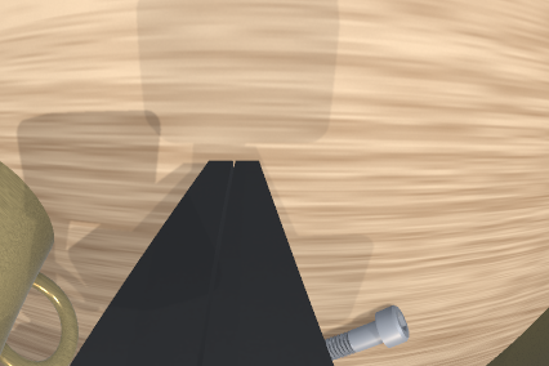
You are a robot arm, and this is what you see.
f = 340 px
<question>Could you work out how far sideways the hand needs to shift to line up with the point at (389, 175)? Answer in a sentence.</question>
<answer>The left-right offset of the point at (389, 175) with respect to the end effector is 5.7 cm to the right.</answer>
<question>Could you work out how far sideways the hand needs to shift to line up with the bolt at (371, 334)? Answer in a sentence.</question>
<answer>The left-right offset of the bolt at (371, 334) with respect to the end effector is 7.0 cm to the right.</answer>
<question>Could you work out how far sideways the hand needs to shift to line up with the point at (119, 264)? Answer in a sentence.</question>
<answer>The left-right offset of the point at (119, 264) with respect to the end effector is 6.9 cm to the left.</answer>
